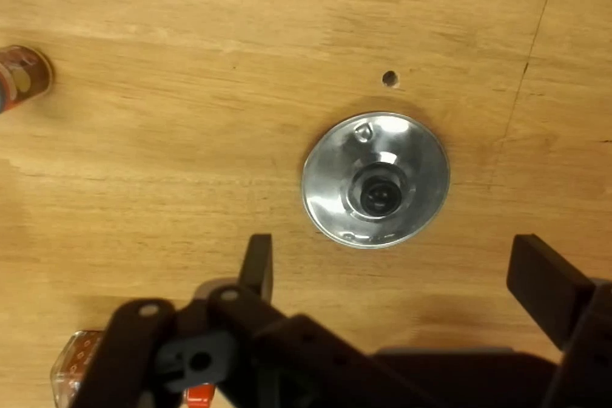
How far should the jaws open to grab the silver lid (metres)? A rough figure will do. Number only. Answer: 0.09
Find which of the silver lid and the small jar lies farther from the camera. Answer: silver lid
